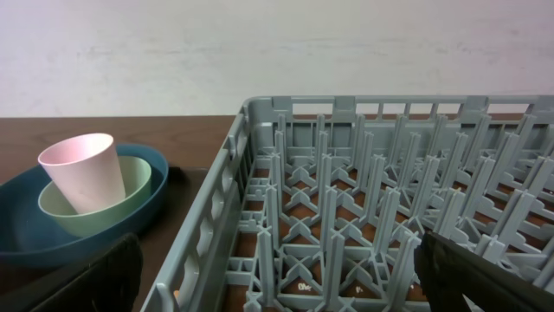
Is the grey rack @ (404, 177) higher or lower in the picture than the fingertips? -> Higher.
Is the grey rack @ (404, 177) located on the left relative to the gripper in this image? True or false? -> False.
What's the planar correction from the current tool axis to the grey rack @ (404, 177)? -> Right: 16.5 centimeters, down: 10.4 centimeters.
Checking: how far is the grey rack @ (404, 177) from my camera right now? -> Roughly 35.9 centimeters.
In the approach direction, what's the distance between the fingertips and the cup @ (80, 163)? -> Roughly 18.8 centimeters.
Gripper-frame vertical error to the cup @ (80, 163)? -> Down: 5.8 centimeters.
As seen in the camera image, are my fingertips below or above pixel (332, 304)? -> Above.
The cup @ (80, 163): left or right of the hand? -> Left.
